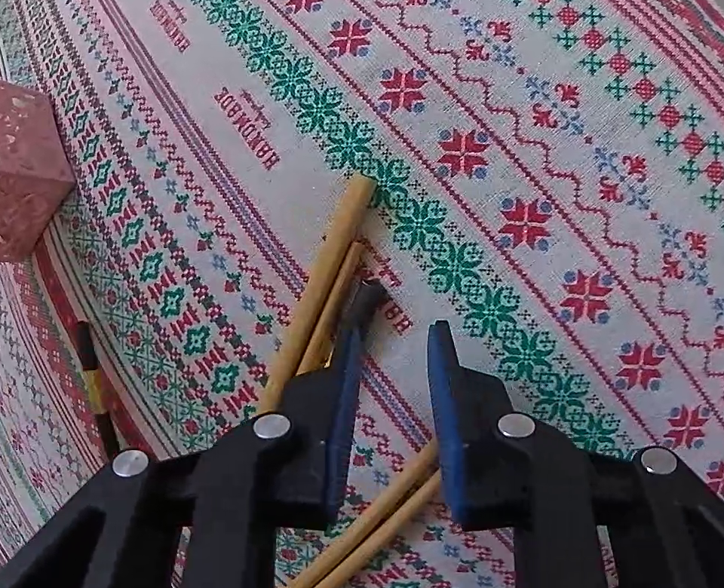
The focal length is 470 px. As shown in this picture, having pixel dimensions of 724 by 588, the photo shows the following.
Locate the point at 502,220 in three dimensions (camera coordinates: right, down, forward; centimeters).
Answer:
(4.1, -2.1, 13.1)

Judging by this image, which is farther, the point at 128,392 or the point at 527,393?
the point at 128,392

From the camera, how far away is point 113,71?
0.180 metres

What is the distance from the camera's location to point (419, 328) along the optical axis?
0.143 metres

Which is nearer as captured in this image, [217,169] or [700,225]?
[700,225]

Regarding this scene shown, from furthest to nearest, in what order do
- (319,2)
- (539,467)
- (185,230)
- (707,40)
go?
(185,230), (319,2), (707,40), (539,467)

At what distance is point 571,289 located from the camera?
0.413 ft

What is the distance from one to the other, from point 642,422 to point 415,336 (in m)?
0.078

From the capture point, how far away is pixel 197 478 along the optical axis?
7.5cm

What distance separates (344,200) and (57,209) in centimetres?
16.4

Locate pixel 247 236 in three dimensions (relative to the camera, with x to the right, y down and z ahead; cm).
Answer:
(-4.0, -2.0, 16.0)

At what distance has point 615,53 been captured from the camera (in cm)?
11.2

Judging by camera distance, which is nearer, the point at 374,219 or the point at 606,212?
the point at 606,212

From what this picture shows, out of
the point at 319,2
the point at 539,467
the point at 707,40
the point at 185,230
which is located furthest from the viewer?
the point at 185,230

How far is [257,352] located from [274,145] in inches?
2.86

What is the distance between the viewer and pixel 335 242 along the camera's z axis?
5.64 inches

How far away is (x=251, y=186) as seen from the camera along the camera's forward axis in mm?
158

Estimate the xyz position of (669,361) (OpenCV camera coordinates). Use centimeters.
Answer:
(9.1, 2.4, 11.7)

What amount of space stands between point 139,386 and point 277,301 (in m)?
0.084

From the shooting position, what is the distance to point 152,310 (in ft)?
0.584

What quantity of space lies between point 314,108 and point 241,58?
0.133ft

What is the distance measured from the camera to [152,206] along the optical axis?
17.4 cm

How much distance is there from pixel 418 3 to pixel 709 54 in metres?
0.100
